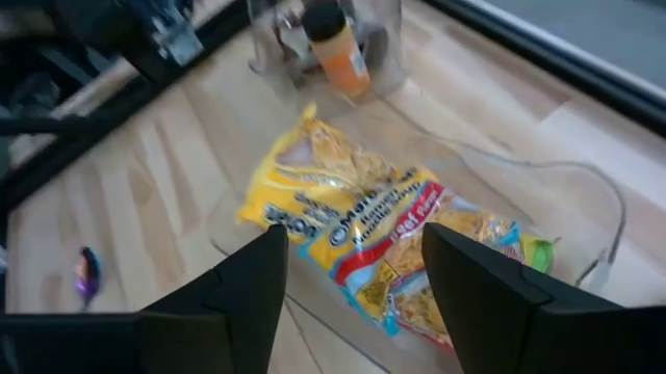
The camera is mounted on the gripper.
real distance pixel [93, 47] to pixel [406, 229]: 0.51 m
pixel [406, 229] or pixel [431, 352] nearer camera: pixel [406, 229]
pixel [357, 136] to pixel [331, 309] straight line: 0.19 m
closer to camera (pixel [331, 309] vs pixel [94, 291]): pixel [331, 309]
